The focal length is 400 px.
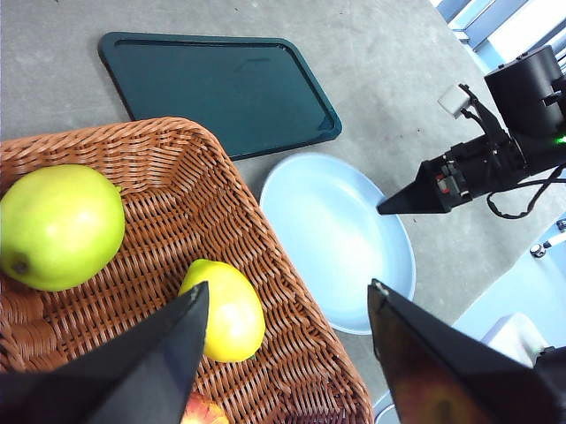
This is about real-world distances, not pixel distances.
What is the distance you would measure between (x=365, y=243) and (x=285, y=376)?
197 mm

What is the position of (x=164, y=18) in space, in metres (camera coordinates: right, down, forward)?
(-0.148, -0.230, 0.476)

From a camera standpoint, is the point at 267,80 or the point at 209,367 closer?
the point at 209,367

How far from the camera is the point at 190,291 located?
121 mm

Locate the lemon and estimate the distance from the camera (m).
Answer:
(225, 309), 0.277 m

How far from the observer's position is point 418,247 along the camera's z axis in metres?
0.519

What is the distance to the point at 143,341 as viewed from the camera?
9.1cm

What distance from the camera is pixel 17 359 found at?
212 mm

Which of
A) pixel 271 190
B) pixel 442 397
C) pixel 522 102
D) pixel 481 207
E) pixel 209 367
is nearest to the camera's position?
pixel 442 397

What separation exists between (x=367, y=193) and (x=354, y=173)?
30 mm

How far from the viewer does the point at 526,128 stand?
365 millimetres

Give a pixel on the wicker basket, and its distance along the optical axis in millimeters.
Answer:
(133,265), 315 millimeters

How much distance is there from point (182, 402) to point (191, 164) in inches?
10.55

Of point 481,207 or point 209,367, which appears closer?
point 209,367

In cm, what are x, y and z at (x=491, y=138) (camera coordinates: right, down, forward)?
(19.3, -7.1, 38.7)

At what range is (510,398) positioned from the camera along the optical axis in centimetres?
6.3

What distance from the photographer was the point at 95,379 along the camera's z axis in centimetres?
7.0

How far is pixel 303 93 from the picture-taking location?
540 millimetres

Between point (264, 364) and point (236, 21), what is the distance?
44.1 centimetres
